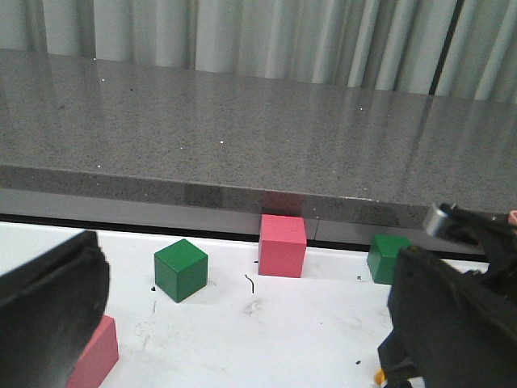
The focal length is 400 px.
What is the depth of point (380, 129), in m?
0.825
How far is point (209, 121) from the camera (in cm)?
76.8
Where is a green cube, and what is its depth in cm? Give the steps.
Pixel: (180, 263)
Edge pixels: (156, 282), (207, 257)
Size in the image = √((207 − 156)² + (282 − 257)²) = 57 px
True size ≈ 7.2 cm
Distance from the camera = focal length × true size / size in the image = 400 × 7.2 / 57 = 50.5 cm
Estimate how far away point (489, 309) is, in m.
0.070
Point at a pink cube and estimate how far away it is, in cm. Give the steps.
Pixel: (283, 244)
Edge pixels: (280, 276), (285, 216)
Size in the image = √((285 − 280)² + (276 − 216)²) = 60 px
True size ≈ 8.1 cm
Distance from the camera = focal length × true size / size in the image = 400 × 8.1 / 60 = 54.0 cm
